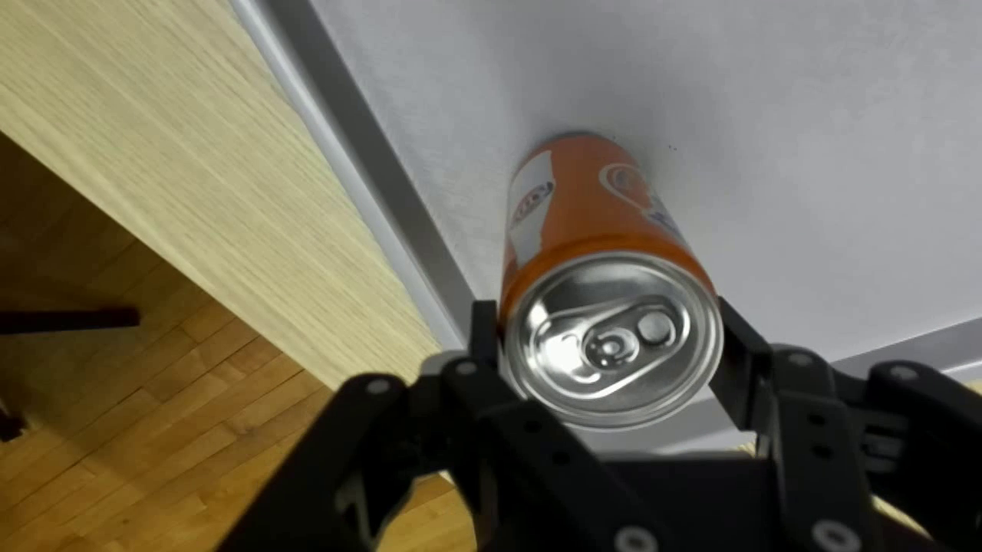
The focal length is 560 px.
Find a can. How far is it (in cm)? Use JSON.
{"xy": [611, 323], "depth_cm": 14.1}
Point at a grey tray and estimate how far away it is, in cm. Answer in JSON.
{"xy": [792, 110], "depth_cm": 20.9}
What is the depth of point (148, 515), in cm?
145.6
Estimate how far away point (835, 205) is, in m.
0.226
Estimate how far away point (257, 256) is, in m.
0.252
